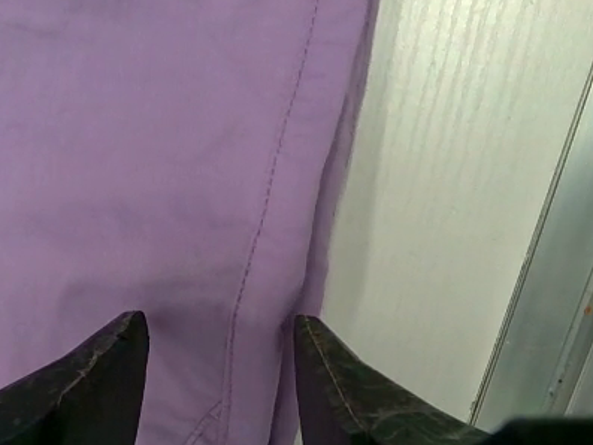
1. How far back from the lens is the point at [53, 51]?
approx. 158mm
2. Give me the range from the camera to the cloth at [73, 124].
approx. 161mm
3. The point at [321, 105] is it farther from camera than the point at [303, 399]? Reply YES or NO.
YES
4. Report the depth value at the point at [308, 163].
approx. 163mm
5. Estimate how far from the lens the point at [569, 55] is.
approx. 170mm
6. What's the camera depth reading for the point at [383, 176]?
approx. 177mm
7. Give the depth of the point at [112, 76] relative to the camera.
approx. 159mm
8. If you stretched a string from the cloth at [73, 124] straight to the point at [303, 399], how long would it be?
approx. 98mm
